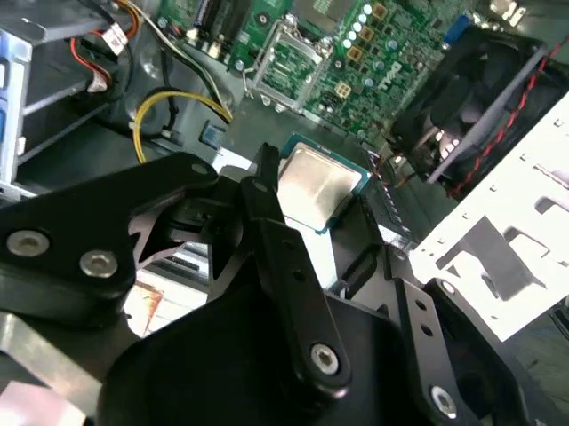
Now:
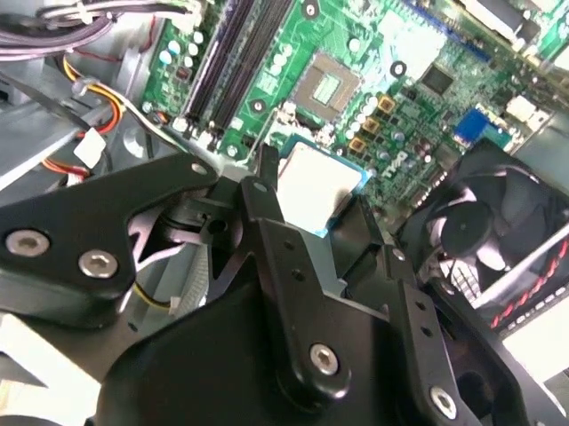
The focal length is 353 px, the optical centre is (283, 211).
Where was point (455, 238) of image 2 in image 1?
[443, 111]
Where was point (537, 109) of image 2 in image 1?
[517, 6]
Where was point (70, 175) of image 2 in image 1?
[95, 73]
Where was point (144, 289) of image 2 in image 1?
hidden
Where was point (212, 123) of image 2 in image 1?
[221, 36]
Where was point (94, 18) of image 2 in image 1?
out of view
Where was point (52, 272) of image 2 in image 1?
on the gripper
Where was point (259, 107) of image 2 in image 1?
[264, 20]
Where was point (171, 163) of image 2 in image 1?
on the gripper
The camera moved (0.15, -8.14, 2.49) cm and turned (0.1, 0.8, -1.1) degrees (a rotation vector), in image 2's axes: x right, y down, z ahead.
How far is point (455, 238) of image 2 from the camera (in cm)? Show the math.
In image 1: (443, 111)
Lens distortion: small
Corrected for the turn = (443, 111) rotated by (-0.1, -0.8, 1.1) degrees = (439, 115)
Parallax in y = 115 − 238 = -123 px
Pixels from centre = 115 − 211 = -96 px
Depth = (focal length × move down − pixels from centre × move ahead) / parallax = (353 × (-8.14) − (-96) × 2.49) / (-123) = (-2873.42 − (-239.04)) / (-123) = -2634.38 / (-123) = 21.4 cm
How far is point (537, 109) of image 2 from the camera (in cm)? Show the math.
In image 1: (517, 6)
Lens distortion: small
Corrected for the turn = (517, 6) rotated by (-0.1, -0.8, 1.1) degrees = (514, 13)
Parallax in y = 13 − 109 = -96 px
Pixels from centre = 13 − 211 = -198 px
Depth = (focal length × move down − pixels from centre × move ahead) / parallax = (353 × (-8.14) − (-198) × 2.49) / (-96) = (-2873.42 − (-493.02)) / (-96) = -2380.4 / (-96) = 24.8 cm
